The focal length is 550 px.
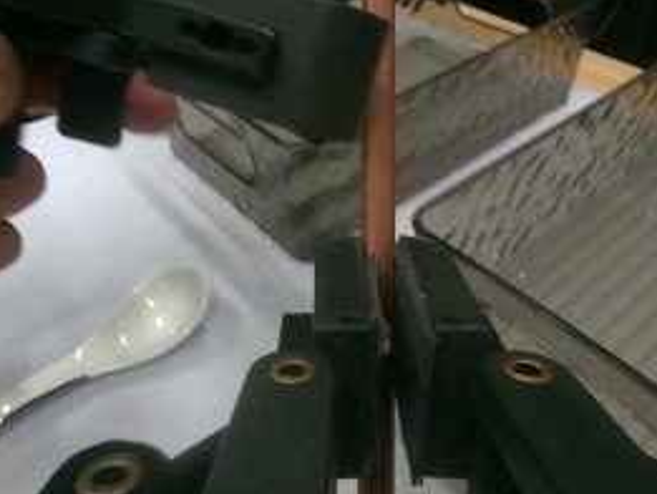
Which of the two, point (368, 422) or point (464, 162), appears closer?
point (368, 422)

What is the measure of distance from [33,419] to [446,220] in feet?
0.650

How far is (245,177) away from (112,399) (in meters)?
0.134

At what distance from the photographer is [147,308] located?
0.865ft

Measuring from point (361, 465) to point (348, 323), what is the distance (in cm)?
2.0

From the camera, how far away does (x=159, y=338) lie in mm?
255

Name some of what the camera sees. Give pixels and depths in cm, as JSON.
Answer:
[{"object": "brown stick", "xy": [376, 107], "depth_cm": 9.8}]

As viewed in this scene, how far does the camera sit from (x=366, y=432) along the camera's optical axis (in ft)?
0.246

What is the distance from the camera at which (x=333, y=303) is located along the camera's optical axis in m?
0.079

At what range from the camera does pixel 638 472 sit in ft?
0.170

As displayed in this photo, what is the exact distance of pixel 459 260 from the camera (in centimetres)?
19.0

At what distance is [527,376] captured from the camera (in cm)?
6.7

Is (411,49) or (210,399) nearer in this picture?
(210,399)

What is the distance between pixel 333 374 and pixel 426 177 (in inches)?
10.81

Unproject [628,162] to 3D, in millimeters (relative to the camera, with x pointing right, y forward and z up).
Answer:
(182, 333, 51)

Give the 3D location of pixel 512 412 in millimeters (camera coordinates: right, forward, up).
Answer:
(20, 61, -18)

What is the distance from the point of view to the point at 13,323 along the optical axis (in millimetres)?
276

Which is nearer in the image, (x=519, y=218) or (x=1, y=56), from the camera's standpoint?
(x=1, y=56)
